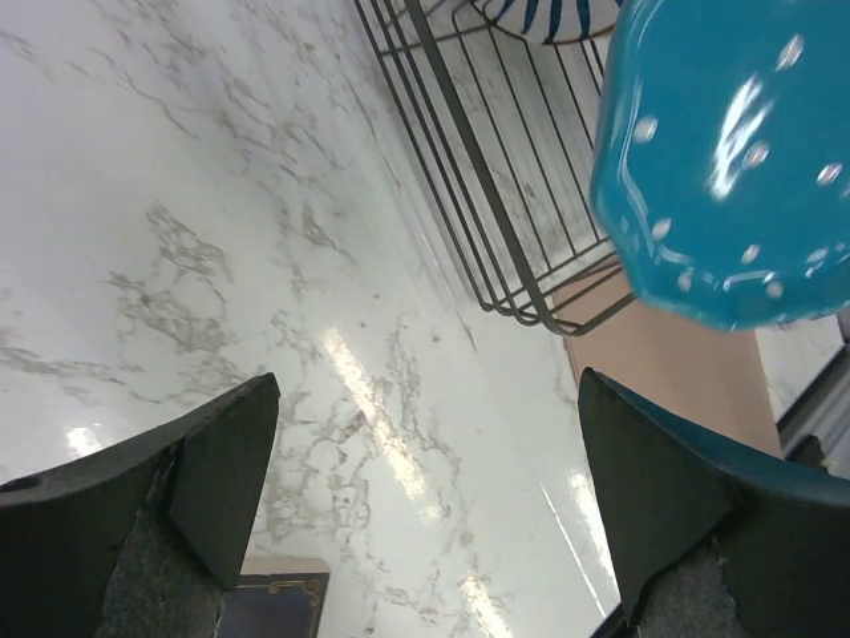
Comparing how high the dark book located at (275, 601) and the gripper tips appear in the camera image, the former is lower.
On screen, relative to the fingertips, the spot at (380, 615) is lower.
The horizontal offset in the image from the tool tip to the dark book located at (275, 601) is 95 millimetres left.
